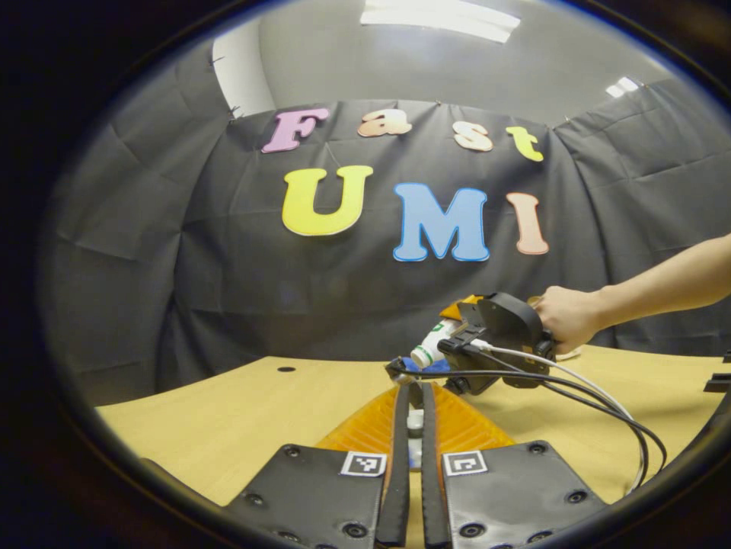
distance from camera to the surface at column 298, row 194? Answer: 90.9 cm
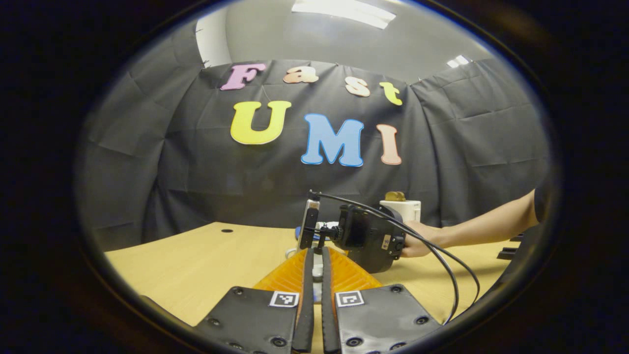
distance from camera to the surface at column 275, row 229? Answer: 77.9 cm
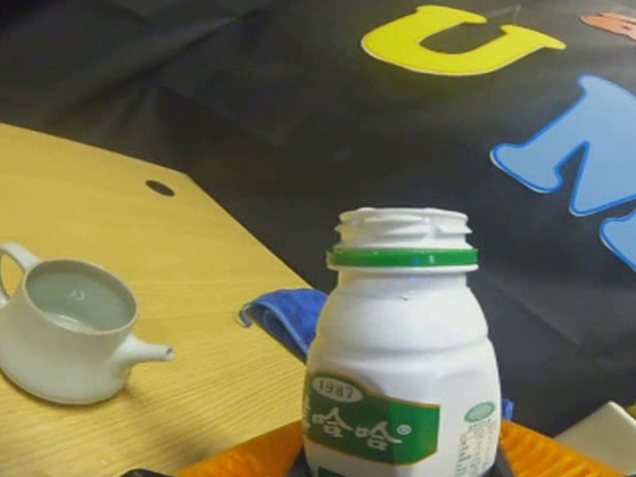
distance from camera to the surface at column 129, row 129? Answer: 67.1 cm
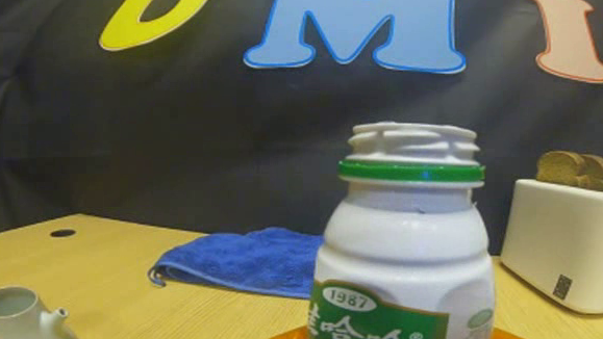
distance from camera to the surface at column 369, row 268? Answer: 7.6 cm
